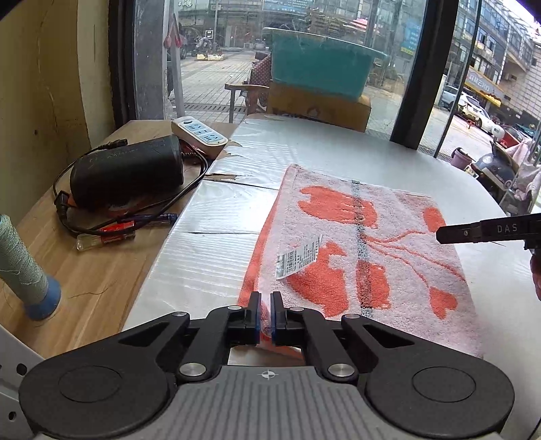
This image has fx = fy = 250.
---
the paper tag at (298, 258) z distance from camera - 0.224 metres
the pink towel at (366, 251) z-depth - 0.246 metres
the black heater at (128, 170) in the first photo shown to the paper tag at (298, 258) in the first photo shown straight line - 0.241 metres
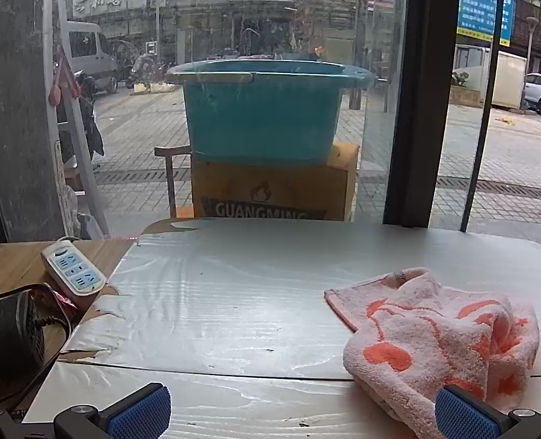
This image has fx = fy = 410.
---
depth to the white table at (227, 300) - 0.424 metres
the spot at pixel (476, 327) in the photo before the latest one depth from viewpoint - 0.183 metres
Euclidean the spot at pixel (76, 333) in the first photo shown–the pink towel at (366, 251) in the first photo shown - 0.302 metres
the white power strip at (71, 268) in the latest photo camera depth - 0.500 metres
